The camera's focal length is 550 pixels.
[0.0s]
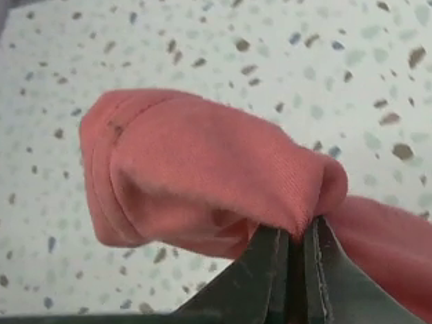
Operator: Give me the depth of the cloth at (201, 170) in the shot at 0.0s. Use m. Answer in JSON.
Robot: {"result_m": 0.134}
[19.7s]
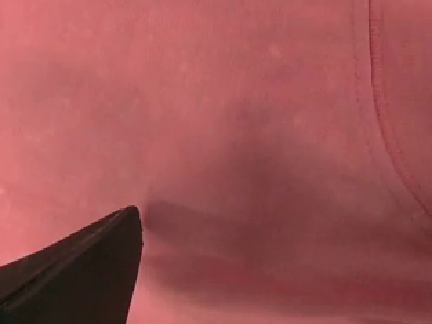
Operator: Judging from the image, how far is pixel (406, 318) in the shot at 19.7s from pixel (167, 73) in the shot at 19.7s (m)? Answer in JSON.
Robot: {"result_m": 0.096}
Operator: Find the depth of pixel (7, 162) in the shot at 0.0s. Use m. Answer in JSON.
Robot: {"result_m": 0.829}
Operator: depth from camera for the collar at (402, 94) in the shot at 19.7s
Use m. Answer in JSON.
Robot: {"result_m": 0.131}
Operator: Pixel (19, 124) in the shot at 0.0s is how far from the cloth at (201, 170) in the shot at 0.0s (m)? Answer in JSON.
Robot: {"result_m": 0.766}
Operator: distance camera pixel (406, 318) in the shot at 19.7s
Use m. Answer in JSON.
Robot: {"result_m": 0.151}
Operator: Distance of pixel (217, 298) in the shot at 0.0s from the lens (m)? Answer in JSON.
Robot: {"result_m": 0.086}
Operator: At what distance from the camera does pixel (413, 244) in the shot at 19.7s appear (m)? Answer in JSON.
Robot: {"result_m": 0.145}
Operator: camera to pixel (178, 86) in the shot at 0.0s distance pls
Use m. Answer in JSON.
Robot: {"result_m": 0.694}
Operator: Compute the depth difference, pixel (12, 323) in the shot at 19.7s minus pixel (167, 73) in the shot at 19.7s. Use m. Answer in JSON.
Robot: {"result_m": -0.054}
